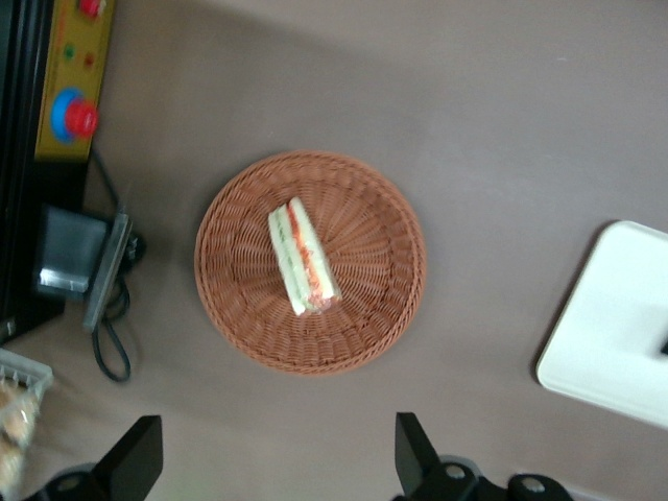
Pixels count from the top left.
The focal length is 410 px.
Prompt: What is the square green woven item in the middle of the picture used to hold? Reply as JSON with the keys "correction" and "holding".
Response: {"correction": "The woven item is round and reddish-brown, not square and green", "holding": "a wrapped sandwich"}

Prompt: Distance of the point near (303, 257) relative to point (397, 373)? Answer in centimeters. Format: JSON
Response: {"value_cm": 25.5}

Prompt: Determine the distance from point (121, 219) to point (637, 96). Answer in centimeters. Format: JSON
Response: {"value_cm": 67.0}

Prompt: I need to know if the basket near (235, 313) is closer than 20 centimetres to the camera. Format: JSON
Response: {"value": false}

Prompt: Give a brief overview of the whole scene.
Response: A view from above shows a grey surface with a round woven basket holding a wrapped sandwich. A black and yellow control box with a red button and a dark cable are on the left, and a white flat item is on the right. Black gripper parts reach in from the bottom edge.

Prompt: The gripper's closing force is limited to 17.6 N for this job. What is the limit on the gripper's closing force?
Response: 17.6 N

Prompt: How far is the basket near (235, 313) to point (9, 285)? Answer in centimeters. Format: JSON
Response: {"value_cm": 25.6}

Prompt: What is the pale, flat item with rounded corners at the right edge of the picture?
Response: A white tray or board

